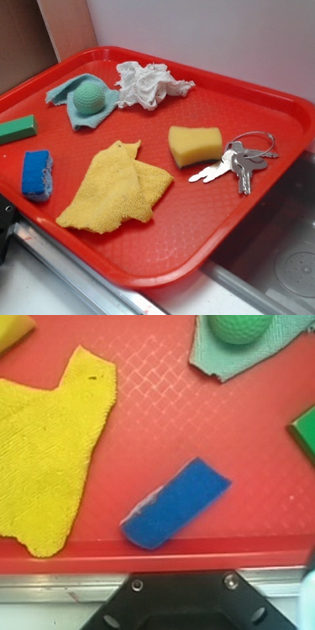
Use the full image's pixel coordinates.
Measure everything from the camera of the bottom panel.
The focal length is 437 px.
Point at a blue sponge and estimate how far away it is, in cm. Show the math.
Pixel: (176, 501)
Opposite edges: (131, 541), (215, 471)
Apparent size = sqrt((215 - 131)**2 + (541 - 471)**2) = 109 px
Physical size ~ 7.0 cm
Depth = focal length * physical size / apparent size = 437 * 7.0 / 109 = 28.1 cm
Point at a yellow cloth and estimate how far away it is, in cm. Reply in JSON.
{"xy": [33, 443], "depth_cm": 28.4}
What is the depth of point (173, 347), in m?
0.297
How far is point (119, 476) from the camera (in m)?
0.292
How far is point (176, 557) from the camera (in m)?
0.277
